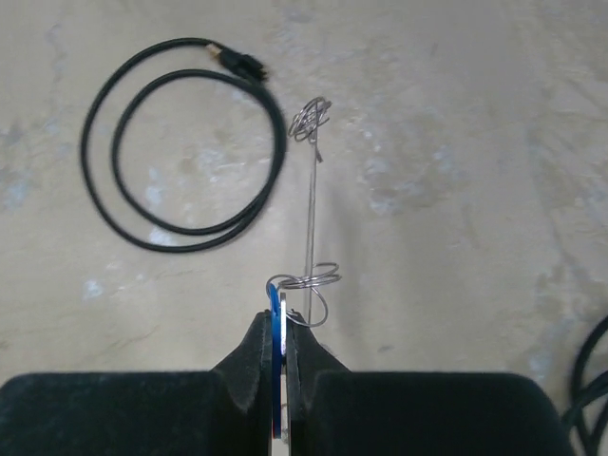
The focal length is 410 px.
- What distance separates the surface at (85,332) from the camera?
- Around 0.318 m
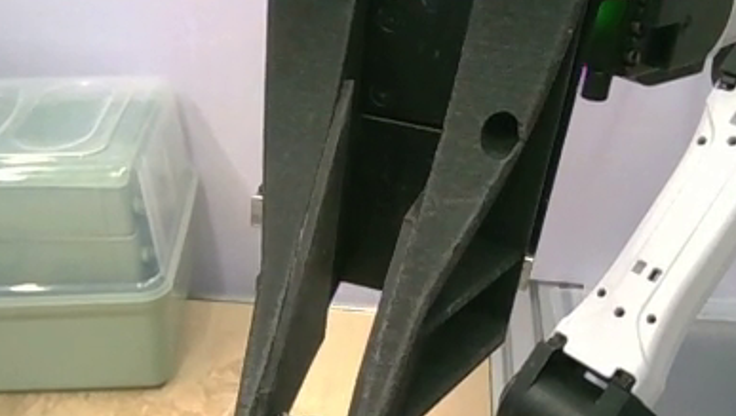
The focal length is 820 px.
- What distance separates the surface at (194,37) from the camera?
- Around 0.733 m
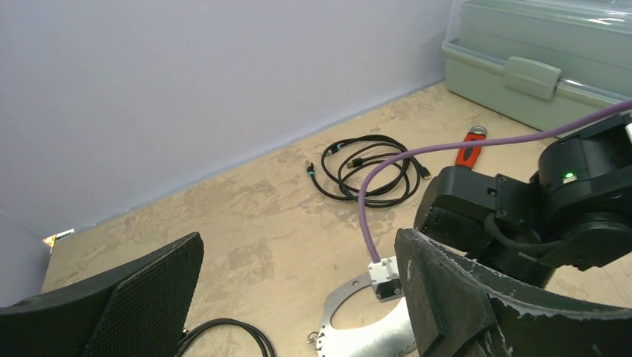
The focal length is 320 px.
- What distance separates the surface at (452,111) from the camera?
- Around 0.707 m
